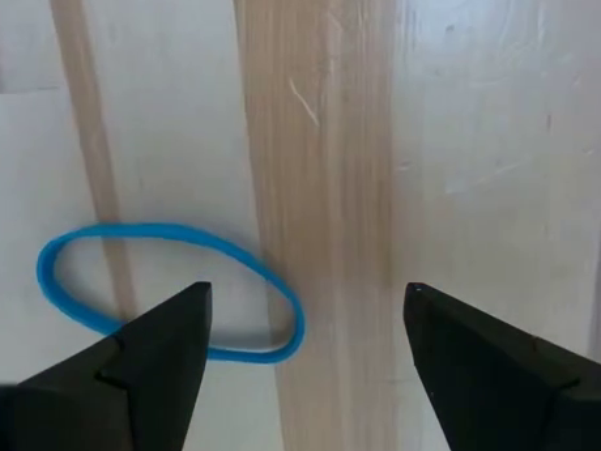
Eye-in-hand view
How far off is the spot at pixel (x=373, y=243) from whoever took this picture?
Roughly 11.6 centimetres.
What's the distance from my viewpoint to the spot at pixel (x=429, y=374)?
About 9.4 centimetres from the camera.
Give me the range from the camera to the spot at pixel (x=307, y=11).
It's roughly 9.9 centimetres from the lens.
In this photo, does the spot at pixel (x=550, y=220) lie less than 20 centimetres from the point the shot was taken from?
yes
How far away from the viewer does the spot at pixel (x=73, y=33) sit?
I'd estimate 9.8 centimetres.
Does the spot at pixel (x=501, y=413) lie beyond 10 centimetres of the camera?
no
